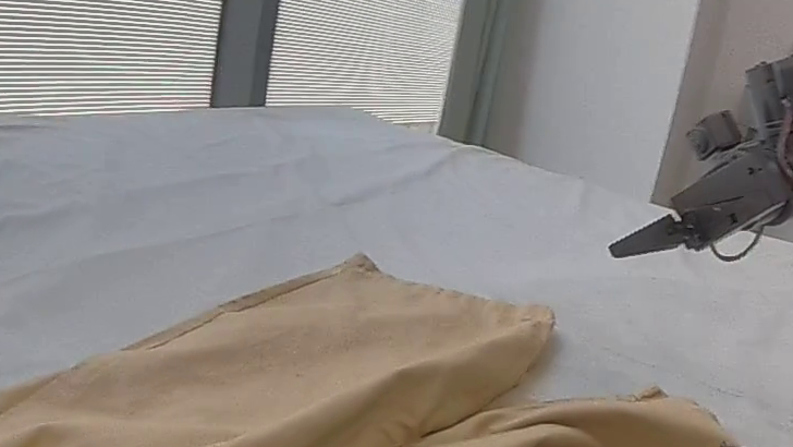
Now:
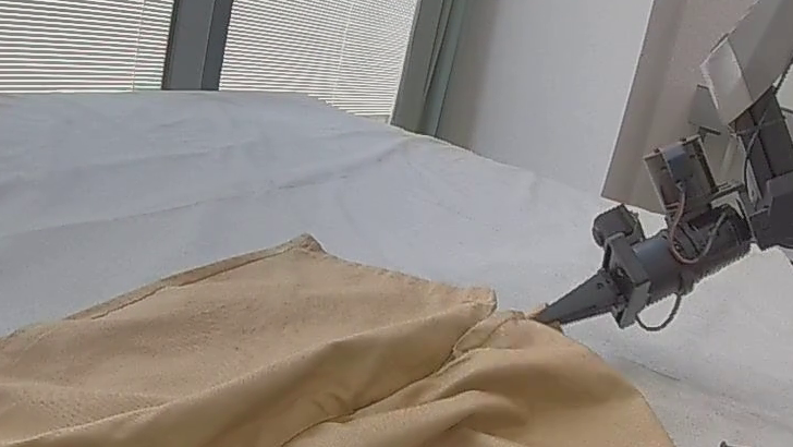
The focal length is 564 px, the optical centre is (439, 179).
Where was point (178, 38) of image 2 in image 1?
[225, 53]
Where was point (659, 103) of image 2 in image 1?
[706, 103]
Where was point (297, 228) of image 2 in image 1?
[352, 247]
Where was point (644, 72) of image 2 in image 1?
[691, 73]
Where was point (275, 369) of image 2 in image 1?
[340, 400]
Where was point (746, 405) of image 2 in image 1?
out of view
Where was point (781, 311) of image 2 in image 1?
out of view
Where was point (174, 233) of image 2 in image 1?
[230, 256]
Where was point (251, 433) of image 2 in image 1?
out of view
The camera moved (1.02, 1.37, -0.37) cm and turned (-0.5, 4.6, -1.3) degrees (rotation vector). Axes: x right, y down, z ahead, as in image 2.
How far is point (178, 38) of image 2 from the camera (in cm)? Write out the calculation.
In image 1: (225, 53)
Lens distortion: too large to triangulate
Depth ≈ 144.6 cm
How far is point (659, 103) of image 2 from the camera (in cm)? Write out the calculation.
In image 1: (706, 103)
Lens distortion: too large to triangulate
Depth ≈ 260.1 cm
